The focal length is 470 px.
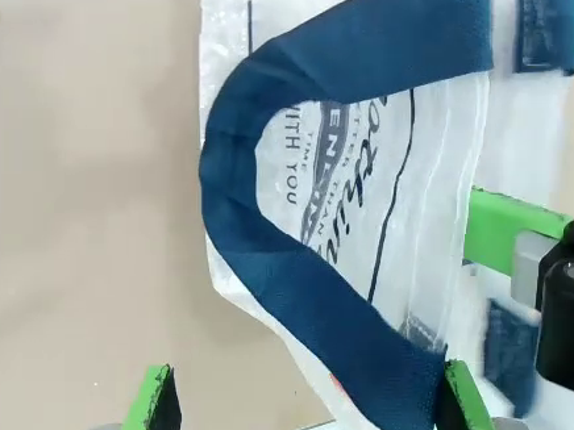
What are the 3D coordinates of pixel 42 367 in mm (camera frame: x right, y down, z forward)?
(-200, 116, 336)

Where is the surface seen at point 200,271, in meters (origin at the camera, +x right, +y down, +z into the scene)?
(-0.071, 0.045, 0.381)

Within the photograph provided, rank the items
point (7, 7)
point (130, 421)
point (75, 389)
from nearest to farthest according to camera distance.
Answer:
point (130, 421) → point (7, 7) → point (75, 389)

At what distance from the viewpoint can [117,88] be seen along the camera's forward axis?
0.322m

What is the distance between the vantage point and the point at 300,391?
0.451m

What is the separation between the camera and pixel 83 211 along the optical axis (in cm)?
33.1

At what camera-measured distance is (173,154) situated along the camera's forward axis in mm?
351

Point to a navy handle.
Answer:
[277,267]

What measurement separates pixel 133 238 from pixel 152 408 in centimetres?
25.4

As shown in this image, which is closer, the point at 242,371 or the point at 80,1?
the point at 80,1

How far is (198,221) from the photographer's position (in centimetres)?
37.1

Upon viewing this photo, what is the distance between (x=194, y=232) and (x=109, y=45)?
158mm

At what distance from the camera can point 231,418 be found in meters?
0.424

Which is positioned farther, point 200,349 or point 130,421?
point 200,349

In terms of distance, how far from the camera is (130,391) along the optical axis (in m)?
0.374

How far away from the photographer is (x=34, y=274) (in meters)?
0.323

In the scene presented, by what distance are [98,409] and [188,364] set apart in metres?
0.091

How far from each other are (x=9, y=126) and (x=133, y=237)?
126mm
